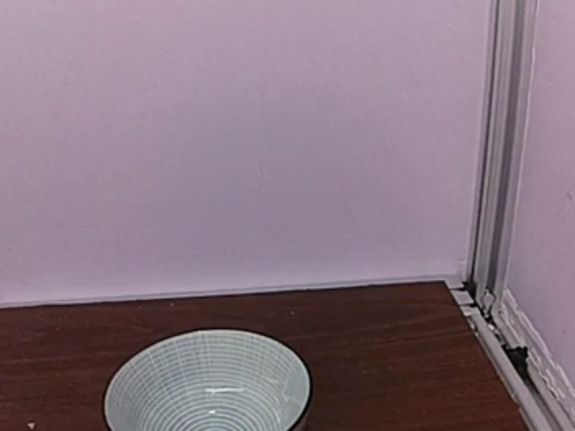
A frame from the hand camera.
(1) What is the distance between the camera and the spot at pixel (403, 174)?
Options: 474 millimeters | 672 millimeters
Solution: 474 millimeters
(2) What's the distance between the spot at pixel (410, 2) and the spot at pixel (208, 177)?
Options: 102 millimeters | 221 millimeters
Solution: 221 millimeters
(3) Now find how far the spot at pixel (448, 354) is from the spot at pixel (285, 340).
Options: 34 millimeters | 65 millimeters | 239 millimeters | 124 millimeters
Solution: 124 millimeters
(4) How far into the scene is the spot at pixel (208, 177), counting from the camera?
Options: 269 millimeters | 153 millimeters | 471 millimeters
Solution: 471 millimeters
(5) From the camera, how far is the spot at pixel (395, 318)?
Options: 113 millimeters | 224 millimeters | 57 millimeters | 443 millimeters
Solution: 443 millimeters
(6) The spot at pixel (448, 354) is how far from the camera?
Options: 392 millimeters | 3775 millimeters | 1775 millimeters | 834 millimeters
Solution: 392 millimeters
